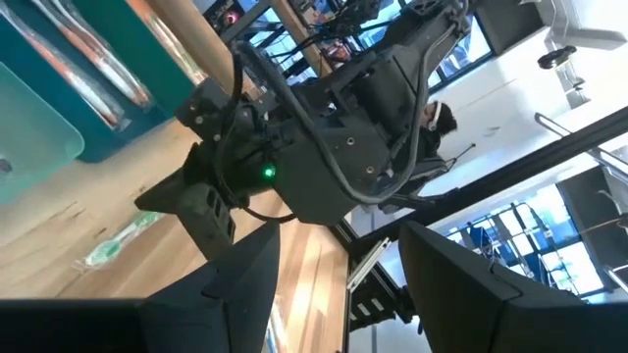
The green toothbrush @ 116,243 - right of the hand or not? Nope
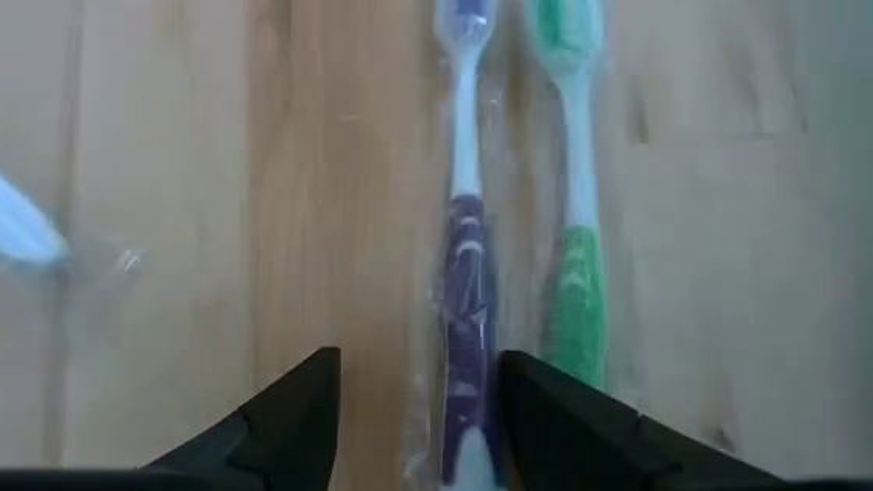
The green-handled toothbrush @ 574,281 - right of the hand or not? Yep
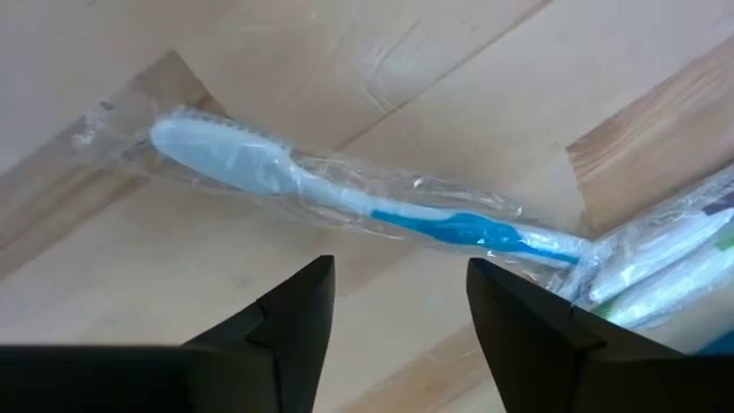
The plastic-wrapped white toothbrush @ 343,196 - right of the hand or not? Nope
